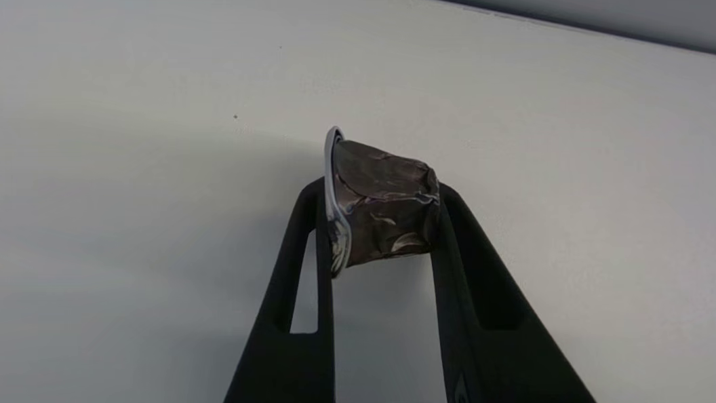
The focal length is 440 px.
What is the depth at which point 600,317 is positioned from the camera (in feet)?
0.397

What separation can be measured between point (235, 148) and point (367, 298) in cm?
5.5

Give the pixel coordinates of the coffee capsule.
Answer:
(382, 203)

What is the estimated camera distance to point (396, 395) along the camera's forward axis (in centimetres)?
12.1

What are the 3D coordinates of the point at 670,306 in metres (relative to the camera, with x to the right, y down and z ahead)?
(0.087, 0.029, 0.122)

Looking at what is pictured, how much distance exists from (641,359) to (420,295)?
64mm

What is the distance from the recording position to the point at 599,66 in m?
0.126

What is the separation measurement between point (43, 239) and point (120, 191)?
0.081 feet

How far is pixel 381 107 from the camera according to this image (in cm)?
12.3

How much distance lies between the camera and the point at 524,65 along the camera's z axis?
12.5 centimetres

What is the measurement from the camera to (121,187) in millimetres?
118

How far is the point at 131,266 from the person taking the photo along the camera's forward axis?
0.382 feet

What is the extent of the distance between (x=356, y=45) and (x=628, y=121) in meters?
0.080

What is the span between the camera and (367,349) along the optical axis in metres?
0.121

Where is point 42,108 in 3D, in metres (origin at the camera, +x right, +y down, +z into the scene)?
(-0.087, -0.026, 0.118)
